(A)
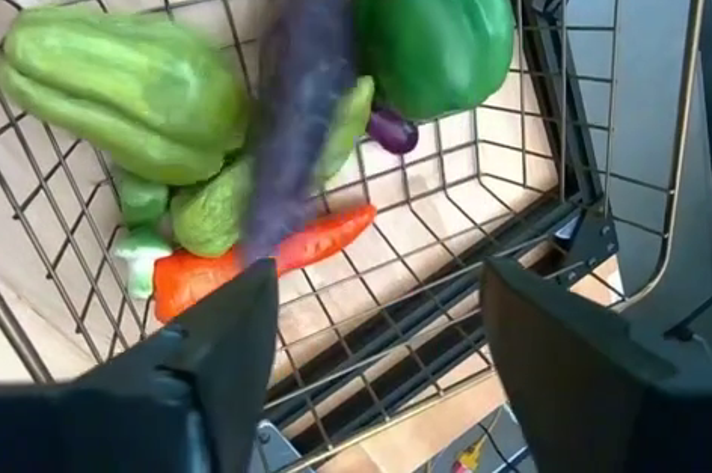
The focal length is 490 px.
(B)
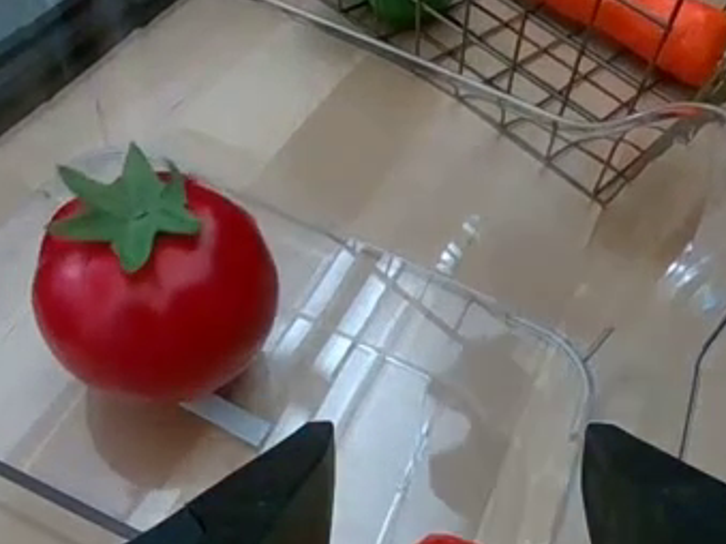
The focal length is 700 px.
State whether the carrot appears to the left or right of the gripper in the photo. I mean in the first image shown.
left

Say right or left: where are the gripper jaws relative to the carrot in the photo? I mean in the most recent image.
left

